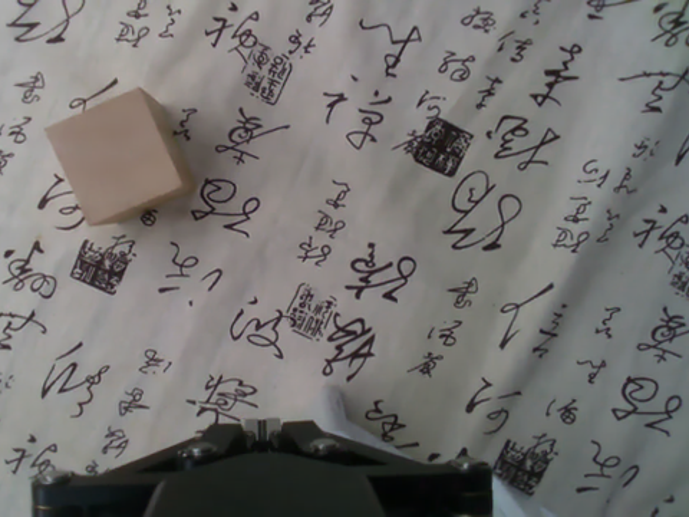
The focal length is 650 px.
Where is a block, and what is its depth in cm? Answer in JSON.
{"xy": [115, 145], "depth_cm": 36.1}
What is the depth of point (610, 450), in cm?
42.3
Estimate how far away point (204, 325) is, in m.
0.42
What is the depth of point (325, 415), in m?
0.42
